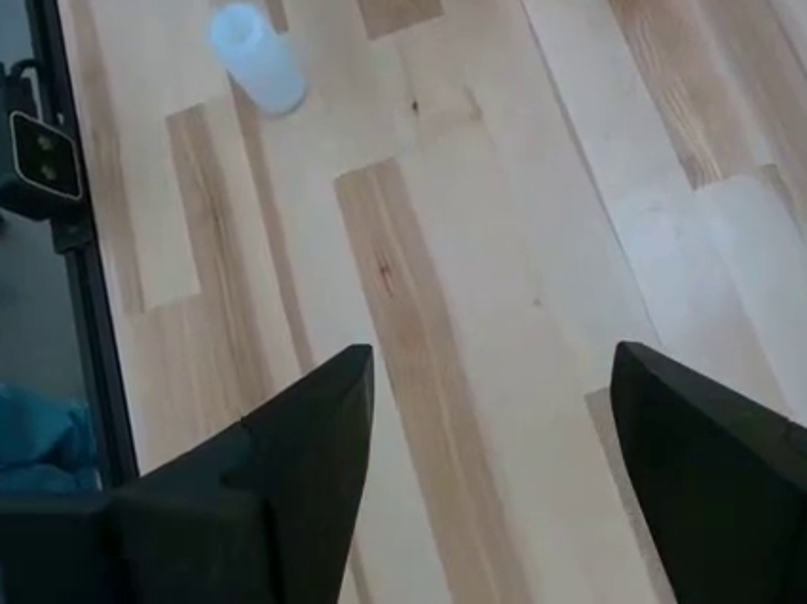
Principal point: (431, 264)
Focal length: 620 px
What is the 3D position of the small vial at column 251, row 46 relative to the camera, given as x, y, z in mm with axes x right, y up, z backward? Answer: (-90, 108, -299)
